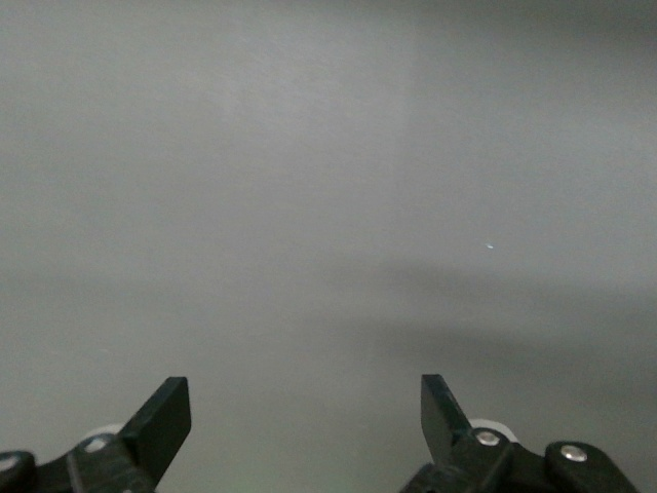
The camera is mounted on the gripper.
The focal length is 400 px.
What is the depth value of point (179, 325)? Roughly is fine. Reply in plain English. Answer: About 550 millimetres from the camera.
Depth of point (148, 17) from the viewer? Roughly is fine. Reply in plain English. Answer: Its depth is about 469 millimetres.
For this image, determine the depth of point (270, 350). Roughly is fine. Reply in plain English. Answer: The camera is 544 millimetres from point (270, 350).
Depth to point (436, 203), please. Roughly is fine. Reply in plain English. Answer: Roughly 481 millimetres from the viewpoint.
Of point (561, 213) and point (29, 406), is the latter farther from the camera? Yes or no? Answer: yes
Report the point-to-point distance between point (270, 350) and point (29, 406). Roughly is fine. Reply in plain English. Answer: Looks like 397 millimetres.
